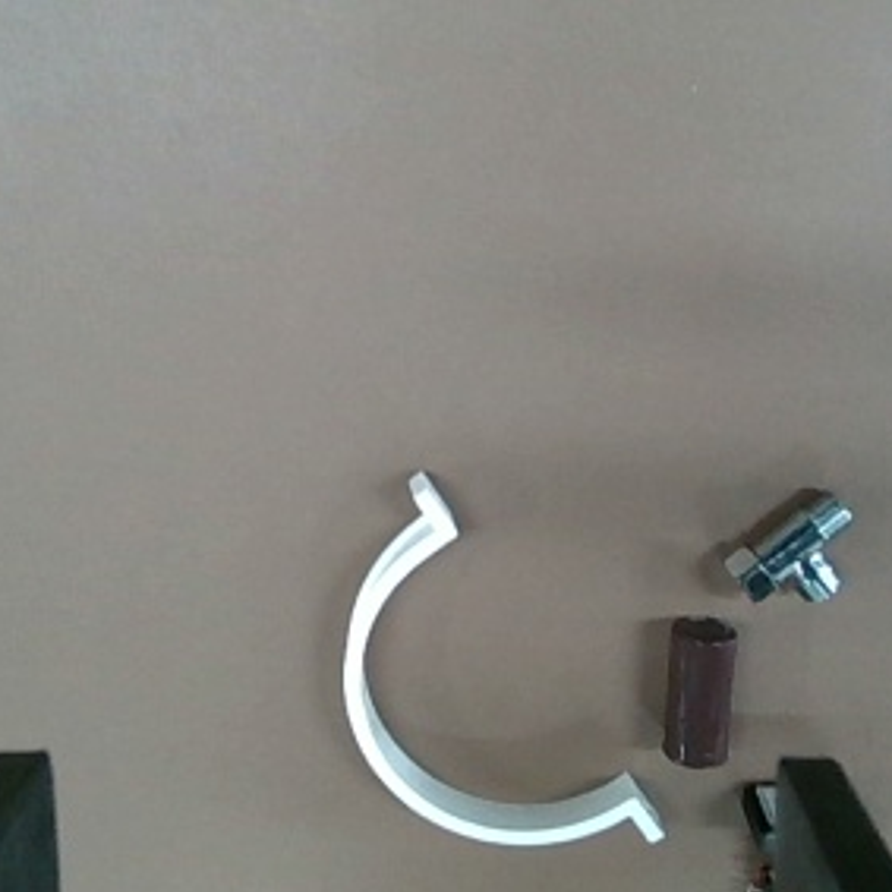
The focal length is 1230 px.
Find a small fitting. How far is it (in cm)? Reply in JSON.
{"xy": [780, 562], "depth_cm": 53.5}
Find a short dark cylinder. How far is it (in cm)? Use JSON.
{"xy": [704, 641], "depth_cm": 53.7}
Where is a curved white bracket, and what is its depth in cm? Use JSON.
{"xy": [527, 824], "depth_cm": 55.1}
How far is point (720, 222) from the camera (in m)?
0.526
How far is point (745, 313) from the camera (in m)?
0.534
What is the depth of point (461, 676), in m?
0.556
